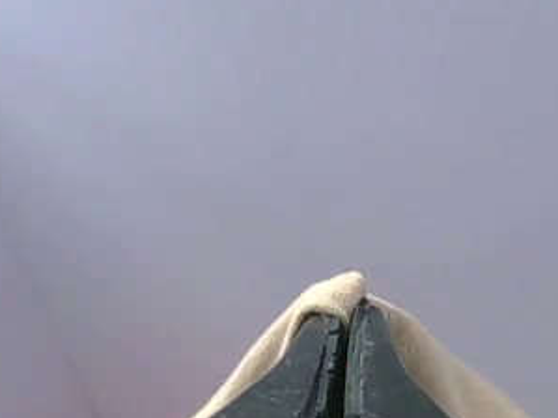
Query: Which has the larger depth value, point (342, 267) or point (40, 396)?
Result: point (40, 396)
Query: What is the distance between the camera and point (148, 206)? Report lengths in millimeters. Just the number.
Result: 953
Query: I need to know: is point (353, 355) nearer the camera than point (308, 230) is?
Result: Yep
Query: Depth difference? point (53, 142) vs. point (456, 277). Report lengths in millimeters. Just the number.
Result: 170
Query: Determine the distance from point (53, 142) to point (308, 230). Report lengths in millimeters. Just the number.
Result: 356
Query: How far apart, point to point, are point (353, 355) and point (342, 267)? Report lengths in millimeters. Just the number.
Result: 760
